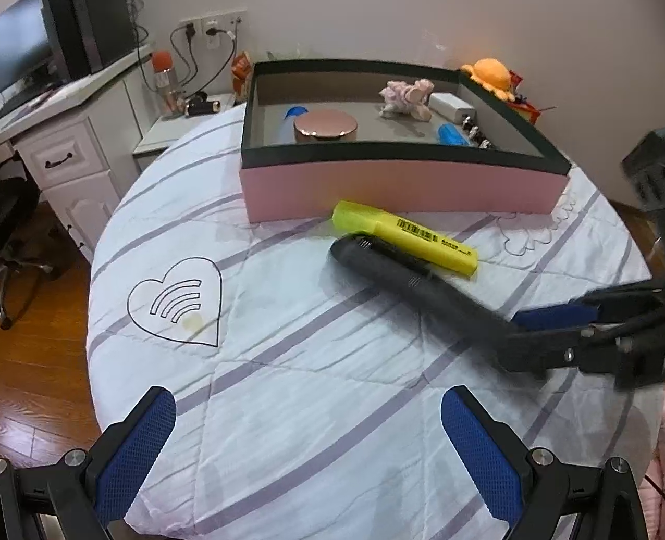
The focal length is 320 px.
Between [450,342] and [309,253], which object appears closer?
[450,342]

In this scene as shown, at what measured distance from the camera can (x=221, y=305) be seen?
17.5cm

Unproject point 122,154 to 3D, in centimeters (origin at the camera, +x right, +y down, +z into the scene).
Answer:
(-61.6, -36.5, 77.0)

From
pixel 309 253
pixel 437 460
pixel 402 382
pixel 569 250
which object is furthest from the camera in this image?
pixel 569 250

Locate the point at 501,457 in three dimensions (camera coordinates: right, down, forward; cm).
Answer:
(4.5, 4.7, 6.4)

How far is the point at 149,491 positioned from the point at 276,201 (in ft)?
0.630

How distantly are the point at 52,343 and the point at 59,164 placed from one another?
0.675 meters

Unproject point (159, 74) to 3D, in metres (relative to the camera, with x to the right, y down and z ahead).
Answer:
(-0.549, -0.668, 0.808)

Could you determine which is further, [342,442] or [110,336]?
[110,336]

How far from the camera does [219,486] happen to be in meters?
0.114

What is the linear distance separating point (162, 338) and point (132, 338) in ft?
0.070

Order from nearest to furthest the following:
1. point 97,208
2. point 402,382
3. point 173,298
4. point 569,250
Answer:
1. point 402,382
2. point 173,298
3. point 569,250
4. point 97,208

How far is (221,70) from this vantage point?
97.8 centimetres

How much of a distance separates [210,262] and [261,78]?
0.268m

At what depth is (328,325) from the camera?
17.2 centimetres

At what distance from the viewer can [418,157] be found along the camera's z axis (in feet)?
0.671

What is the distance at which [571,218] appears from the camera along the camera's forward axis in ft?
0.848

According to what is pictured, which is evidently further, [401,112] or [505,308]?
[401,112]

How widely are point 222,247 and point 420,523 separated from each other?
0.647 ft

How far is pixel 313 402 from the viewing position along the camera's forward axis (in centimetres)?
14.4

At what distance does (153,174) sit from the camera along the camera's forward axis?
0.264 meters

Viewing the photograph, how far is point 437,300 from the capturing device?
0.541ft

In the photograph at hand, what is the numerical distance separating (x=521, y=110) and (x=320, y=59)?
1012mm
